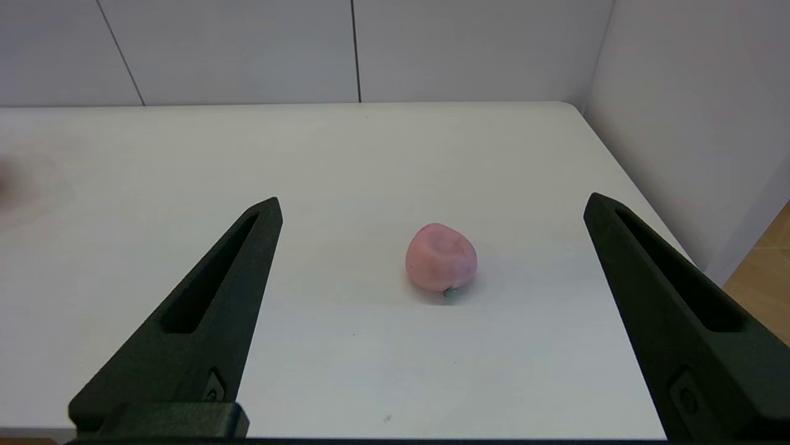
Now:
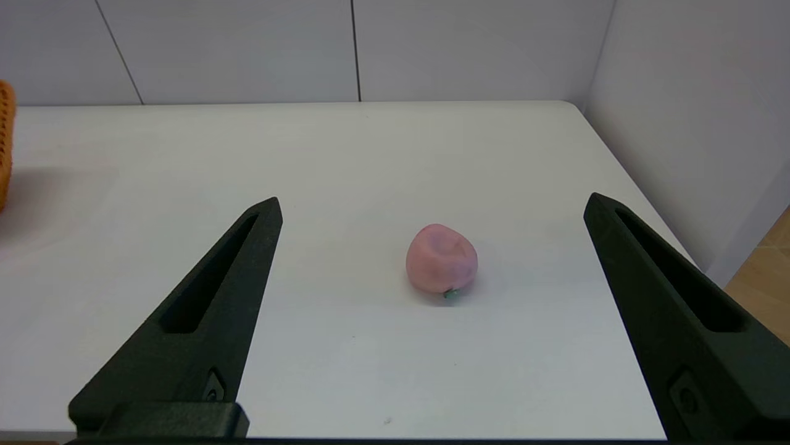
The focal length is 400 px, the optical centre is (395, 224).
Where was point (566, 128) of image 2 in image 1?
[565, 129]
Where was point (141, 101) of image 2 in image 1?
[142, 102]
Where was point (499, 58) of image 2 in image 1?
[499, 59]
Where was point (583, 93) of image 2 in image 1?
[582, 94]
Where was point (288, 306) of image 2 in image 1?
[288, 305]
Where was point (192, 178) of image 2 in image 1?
[192, 178]
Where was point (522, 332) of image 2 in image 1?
[522, 331]
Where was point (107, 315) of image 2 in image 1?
[107, 314]
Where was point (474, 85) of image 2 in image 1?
[474, 86]
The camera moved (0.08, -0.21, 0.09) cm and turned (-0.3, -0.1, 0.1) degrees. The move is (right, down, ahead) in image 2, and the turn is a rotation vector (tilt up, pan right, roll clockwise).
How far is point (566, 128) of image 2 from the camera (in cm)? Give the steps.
In image 1: (565, 129)
Lens distortion: small
Without the rotation = (565, 129) rotated by (0.3, 0.1, -0.1) degrees = (566, 126)
Parallax in y = 126 - 128 = -2 px, too small to triangulate
Depth ~ 59.9 cm
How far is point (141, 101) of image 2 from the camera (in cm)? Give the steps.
In image 1: (142, 102)
Lens distortion: small
Without the rotation = (142, 102) rotated by (0.3, 0.1, -0.1) degrees = (142, 100)
Parallax in x = 142 - 141 = 1 px, too small to triangulate
Depth ~ 71.0 cm
